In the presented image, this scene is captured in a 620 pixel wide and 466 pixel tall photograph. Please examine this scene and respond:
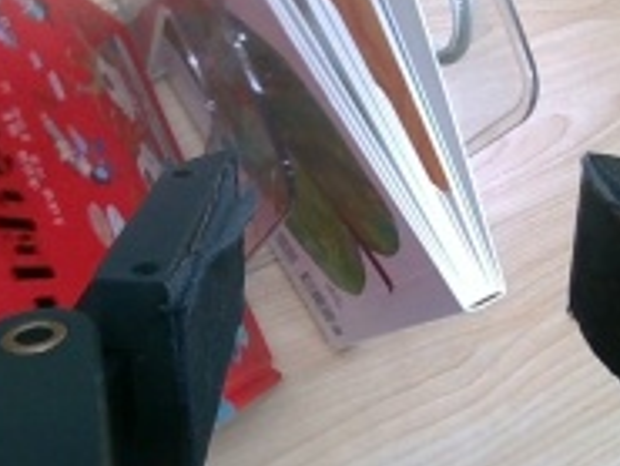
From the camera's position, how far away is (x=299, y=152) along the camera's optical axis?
249 mm

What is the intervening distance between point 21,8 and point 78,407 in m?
0.205

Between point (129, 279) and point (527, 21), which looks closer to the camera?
point (129, 279)

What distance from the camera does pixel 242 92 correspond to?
8.75 inches

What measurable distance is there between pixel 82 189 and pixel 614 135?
1.005 ft

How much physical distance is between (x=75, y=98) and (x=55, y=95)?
0.013 meters

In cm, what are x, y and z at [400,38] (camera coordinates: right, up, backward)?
(2.8, 6.1, -22.3)

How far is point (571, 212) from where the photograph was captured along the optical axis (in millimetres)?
383

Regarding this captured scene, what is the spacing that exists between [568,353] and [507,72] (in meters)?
0.186

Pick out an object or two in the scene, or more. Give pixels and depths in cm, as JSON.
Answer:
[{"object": "board book", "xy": [366, 82], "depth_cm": 21.7}]

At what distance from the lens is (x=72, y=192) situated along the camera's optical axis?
0.210m

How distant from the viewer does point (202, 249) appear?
83mm

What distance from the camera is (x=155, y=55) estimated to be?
1.018 ft

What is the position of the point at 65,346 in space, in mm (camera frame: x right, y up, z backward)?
(-23, -11, -71)

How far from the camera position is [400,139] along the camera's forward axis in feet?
0.706

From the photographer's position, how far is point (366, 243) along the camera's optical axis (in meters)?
0.240

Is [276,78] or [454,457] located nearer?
[276,78]

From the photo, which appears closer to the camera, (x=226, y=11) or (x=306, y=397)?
(x=226, y=11)
